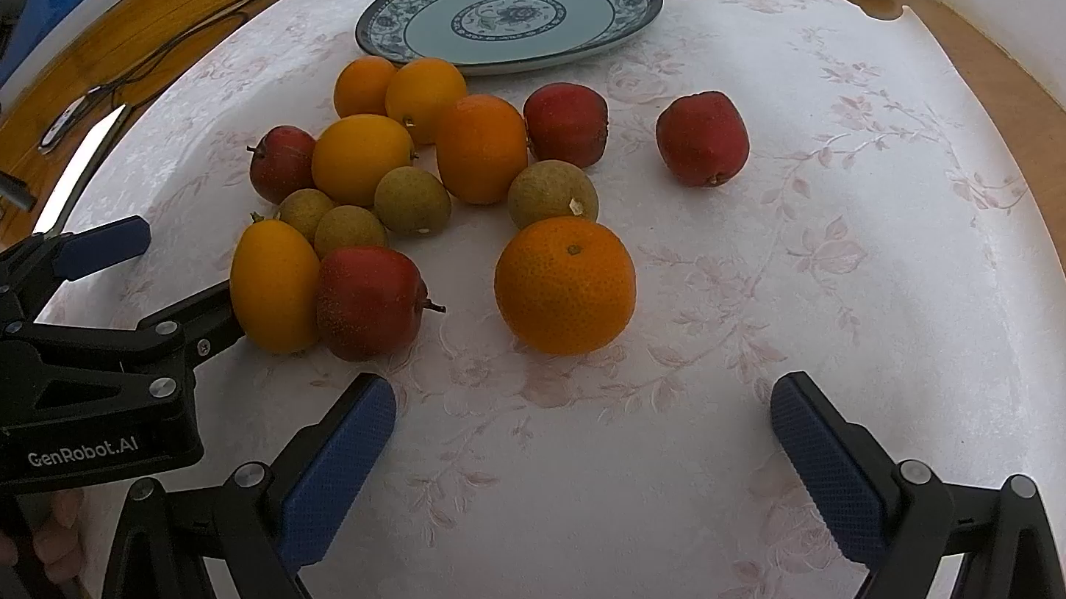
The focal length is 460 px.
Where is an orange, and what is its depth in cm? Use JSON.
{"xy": [565, 276], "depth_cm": 10.2}
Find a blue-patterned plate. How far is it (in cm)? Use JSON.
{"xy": [516, 11], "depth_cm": 24.2}
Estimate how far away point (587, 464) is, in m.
0.104
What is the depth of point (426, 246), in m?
0.143
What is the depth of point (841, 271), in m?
0.136
